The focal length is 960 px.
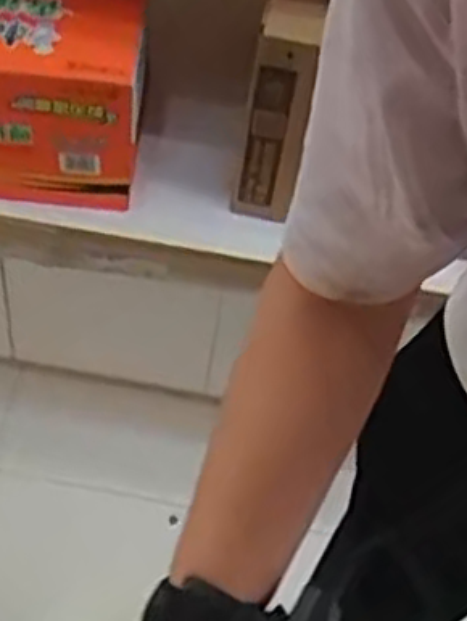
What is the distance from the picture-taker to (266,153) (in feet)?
3.83

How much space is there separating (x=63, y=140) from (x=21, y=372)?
1.751ft

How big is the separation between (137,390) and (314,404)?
1.09 m

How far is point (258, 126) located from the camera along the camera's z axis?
44.16 inches

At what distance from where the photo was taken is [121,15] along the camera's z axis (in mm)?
1145

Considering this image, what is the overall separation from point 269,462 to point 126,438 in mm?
1074

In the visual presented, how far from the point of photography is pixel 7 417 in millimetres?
1539

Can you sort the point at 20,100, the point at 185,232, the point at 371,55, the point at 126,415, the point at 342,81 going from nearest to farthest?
the point at 371,55
the point at 342,81
the point at 20,100
the point at 185,232
the point at 126,415

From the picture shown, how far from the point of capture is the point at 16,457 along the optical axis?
5.053ft

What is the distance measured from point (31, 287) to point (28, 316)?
2.65 inches

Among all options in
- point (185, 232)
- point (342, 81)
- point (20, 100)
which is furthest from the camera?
point (185, 232)

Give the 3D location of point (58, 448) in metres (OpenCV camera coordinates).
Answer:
(-0.283, 0.223, 1.534)

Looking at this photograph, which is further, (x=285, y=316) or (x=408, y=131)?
(x=285, y=316)

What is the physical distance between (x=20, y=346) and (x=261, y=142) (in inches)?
23.78

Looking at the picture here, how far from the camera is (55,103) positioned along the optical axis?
1.12 metres

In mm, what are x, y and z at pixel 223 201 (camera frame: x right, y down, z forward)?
(-14, -142, 1265)

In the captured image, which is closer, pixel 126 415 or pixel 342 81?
pixel 342 81

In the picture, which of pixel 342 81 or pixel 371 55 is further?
pixel 342 81

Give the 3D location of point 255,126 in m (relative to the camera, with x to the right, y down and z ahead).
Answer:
(0.024, -0.214, 1.123)

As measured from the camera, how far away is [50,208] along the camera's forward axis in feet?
3.99

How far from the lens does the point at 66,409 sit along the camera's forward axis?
1547 mm

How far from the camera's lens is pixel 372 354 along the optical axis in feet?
1.66

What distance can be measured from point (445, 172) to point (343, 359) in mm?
141
